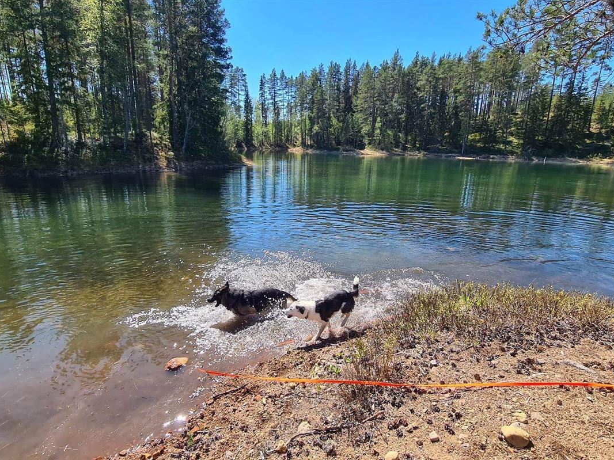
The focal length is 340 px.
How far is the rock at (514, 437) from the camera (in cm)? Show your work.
Endpoints: (500, 428), (530, 443)
Physical span ≈ 32.4 cm
Apparent span = √((530 - 500)² + (443 - 428)²) = 34 px
Depth = focal length × physical span / apparent span = 340 × 32.4 / 34 = 324.0 cm
